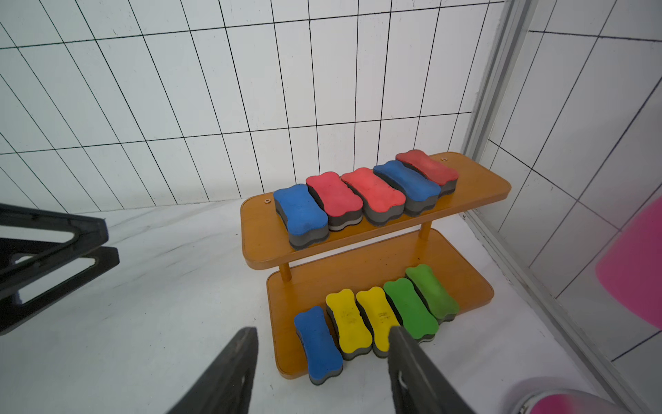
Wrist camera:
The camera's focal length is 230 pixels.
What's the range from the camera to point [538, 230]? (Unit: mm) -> 381 mm
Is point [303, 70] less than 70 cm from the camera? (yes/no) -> yes
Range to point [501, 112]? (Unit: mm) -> 437 mm
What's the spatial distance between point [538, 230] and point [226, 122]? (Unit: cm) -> 59.1 cm
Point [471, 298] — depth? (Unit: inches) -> 12.3 in
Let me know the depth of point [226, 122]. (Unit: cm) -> 47.1 cm
